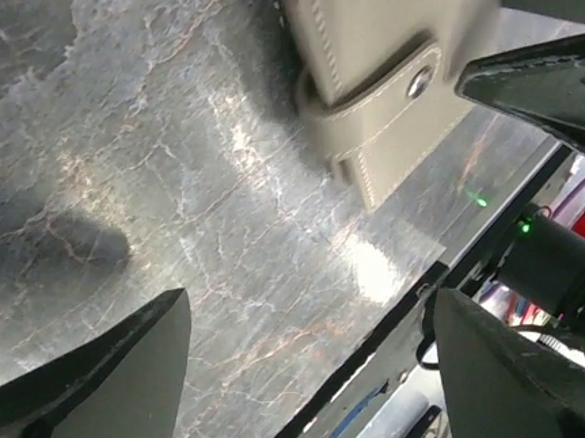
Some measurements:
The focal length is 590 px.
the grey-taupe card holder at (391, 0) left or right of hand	Right
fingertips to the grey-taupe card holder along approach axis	4.6 cm
